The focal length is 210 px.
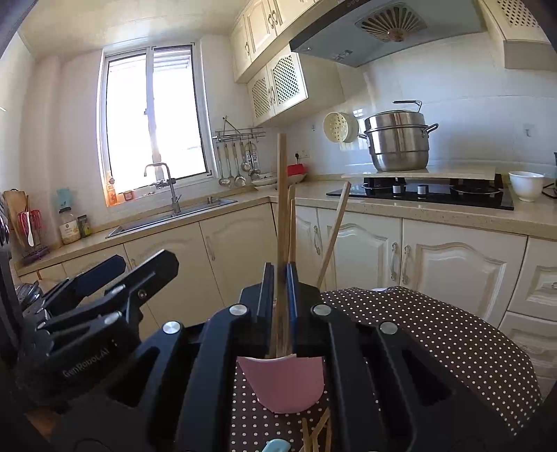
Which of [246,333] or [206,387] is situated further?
[246,333]

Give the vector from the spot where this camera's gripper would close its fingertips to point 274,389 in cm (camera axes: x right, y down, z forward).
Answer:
(-0.5, 12.0, 1.7)

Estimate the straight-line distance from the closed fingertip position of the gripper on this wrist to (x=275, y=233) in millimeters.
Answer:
1162

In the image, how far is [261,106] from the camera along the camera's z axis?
5.102ft

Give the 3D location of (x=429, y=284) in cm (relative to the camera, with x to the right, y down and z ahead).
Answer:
(46.4, 21.3, 52.2)

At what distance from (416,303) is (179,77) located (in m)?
2.099

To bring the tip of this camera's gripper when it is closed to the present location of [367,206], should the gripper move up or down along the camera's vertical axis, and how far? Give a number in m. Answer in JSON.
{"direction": "up", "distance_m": 0.067}

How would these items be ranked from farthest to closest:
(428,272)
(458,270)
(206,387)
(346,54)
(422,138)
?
1. (346,54)
2. (422,138)
3. (428,272)
4. (458,270)
5. (206,387)

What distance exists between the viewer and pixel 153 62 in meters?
1.275

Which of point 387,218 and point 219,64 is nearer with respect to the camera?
point 387,218

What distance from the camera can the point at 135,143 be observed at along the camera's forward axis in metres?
1.345

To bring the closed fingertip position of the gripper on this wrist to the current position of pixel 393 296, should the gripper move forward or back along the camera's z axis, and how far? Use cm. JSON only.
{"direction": "forward", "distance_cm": 19.4}

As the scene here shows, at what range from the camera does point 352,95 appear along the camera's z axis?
1183 mm

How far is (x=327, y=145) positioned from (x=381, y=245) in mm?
1063

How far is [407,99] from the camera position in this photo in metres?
0.881

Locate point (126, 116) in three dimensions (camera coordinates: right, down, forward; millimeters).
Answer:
(-1231, -803, 1272)

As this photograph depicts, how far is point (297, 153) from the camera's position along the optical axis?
1.845 metres

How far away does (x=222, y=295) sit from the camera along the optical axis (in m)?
1.150

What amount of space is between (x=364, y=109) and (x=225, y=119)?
42.65 inches

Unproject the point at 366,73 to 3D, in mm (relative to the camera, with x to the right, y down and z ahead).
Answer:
(535, -868, 1026)

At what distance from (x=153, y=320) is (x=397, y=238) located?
4.034 ft

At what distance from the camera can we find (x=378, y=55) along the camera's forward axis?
88.3 centimetres

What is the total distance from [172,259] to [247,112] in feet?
6.011

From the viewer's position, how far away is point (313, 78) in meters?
1.098

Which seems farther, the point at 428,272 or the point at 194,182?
the point at 194,182

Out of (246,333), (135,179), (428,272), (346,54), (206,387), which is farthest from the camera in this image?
(135,179)

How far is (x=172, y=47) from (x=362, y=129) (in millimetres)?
1803
